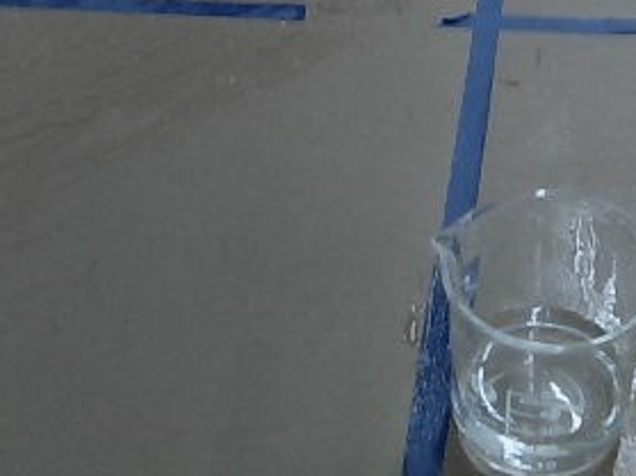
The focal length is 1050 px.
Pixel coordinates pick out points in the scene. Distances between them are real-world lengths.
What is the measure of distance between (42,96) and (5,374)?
124 millimetres

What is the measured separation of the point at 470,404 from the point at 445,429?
0.012 m

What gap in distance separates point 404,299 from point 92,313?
9.1 cm

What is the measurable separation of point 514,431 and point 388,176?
0.109 m

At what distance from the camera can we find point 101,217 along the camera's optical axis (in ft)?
1.131

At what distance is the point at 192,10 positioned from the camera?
422 mm

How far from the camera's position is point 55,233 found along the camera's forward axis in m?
0.342

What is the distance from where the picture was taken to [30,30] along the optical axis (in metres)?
0.421

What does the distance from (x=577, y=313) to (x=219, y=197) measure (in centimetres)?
12.2

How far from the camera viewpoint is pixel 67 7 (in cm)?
43.0

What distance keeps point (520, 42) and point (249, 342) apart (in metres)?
0.164

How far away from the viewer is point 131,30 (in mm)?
415

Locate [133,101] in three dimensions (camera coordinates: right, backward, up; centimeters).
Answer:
(-6.5, -38.5, 4.9)

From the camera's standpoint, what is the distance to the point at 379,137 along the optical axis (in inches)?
14.13

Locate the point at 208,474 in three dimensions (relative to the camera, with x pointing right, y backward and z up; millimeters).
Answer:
(-27, -276, -60)

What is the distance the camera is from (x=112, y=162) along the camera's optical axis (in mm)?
363

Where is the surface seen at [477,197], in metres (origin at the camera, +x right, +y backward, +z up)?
(0.051, -0.334, 0.013)

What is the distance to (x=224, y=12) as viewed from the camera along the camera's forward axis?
0.419m
